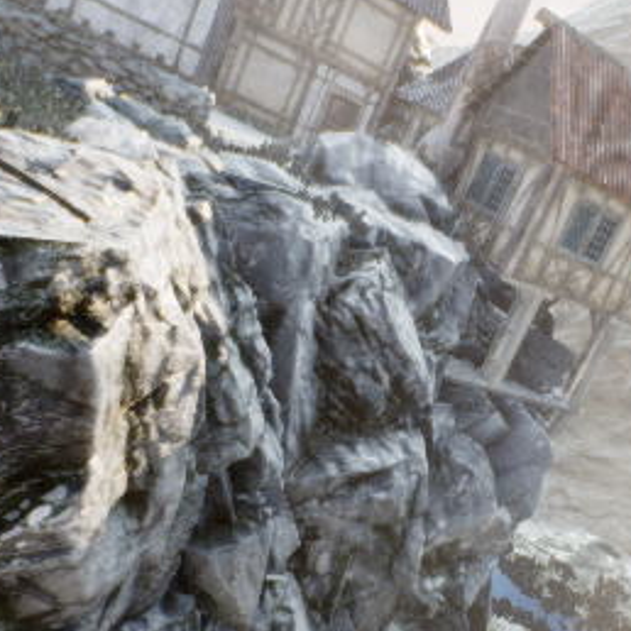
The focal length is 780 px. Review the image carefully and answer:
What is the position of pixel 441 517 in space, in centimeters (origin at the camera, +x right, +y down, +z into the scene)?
(281, 448, 1676)

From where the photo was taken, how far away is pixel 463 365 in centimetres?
2187

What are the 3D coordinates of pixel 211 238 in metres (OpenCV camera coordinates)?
(-1.17, -0.89, 10.17)

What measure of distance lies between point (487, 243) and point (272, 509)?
12.1 meters

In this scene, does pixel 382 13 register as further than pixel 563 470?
No

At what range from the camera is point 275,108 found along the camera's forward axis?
28.5m

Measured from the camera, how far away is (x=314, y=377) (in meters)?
13.2

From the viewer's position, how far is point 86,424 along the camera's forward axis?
652cm

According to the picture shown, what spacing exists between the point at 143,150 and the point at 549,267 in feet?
38.4

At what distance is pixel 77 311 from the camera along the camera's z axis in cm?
638

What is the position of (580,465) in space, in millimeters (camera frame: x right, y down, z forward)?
(12686, 7180, 35227)

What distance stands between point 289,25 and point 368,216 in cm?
1376

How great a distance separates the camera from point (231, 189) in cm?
1324

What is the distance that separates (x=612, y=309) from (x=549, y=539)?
1225 cm

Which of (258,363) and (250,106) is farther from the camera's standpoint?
(250,106)

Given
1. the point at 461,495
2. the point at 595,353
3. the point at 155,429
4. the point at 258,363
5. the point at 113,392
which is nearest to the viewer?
the point at 113,392

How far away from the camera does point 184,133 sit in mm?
13524

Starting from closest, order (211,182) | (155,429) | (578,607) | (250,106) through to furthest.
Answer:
1. (155,429)
2. (211,182)
3. (578,607)
4. (250,106)

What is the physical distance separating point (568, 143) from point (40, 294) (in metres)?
15.3

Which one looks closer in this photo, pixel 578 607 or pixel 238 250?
pixel 238 250

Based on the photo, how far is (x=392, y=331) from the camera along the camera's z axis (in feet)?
47.1

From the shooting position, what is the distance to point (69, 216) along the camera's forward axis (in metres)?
6.69

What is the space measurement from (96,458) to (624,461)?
1348 inches
